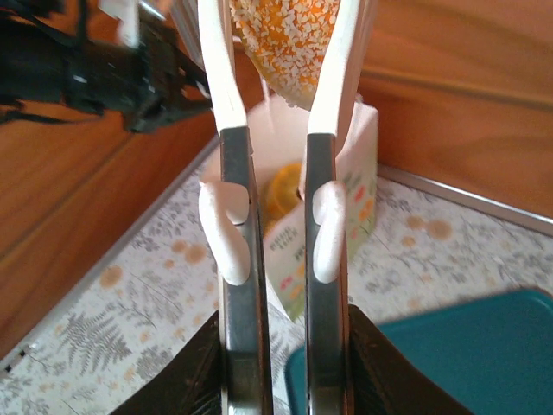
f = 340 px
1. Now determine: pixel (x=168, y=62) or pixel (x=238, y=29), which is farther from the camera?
pixel (x=168, y=62)
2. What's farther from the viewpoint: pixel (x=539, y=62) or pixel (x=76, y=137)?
pixel (x=76, y=137)
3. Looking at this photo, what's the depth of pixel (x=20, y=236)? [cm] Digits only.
57.2
